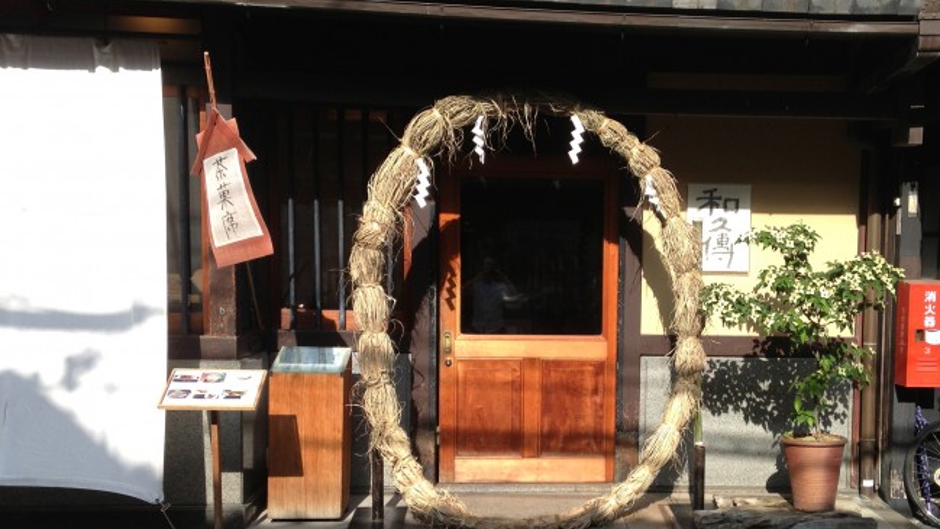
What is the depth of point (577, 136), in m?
6.758
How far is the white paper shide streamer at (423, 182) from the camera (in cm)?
676.6
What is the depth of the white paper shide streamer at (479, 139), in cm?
667.6
